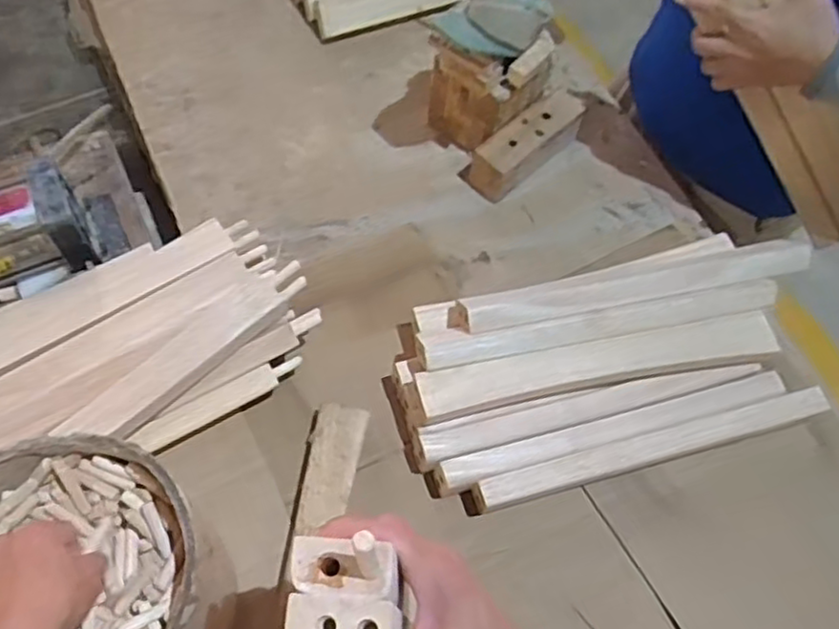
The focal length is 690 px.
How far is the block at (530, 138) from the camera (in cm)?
85.5
